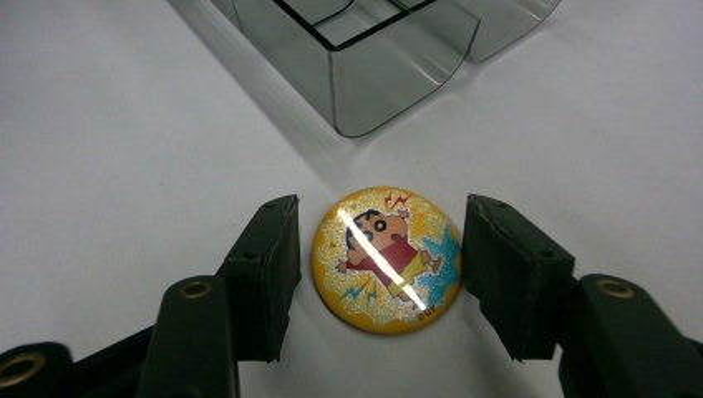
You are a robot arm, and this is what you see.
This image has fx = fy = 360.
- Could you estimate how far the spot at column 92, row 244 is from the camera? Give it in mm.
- Somewhere near 111 mm.
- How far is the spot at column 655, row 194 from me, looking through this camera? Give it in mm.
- 118 mm, roughly.
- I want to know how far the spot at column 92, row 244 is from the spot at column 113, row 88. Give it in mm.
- ~67 mm
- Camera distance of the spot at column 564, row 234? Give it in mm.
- Maybe 111 mm.
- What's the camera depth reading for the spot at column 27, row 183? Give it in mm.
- 122 mm from the camera.
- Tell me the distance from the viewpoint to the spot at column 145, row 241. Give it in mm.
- Roughly 112 mm from the viewpoint.
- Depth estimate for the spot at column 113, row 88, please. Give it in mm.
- About 142 mm from the camera.
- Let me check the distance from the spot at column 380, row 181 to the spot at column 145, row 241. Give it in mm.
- My estimate is 77 mm.
